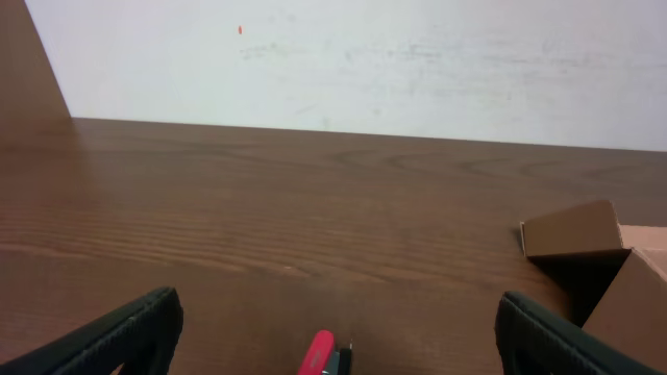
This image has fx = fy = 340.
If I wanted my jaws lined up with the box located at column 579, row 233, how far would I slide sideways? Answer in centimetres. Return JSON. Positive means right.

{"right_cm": 20.4}

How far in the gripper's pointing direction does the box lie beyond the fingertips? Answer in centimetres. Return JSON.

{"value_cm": 16.4}

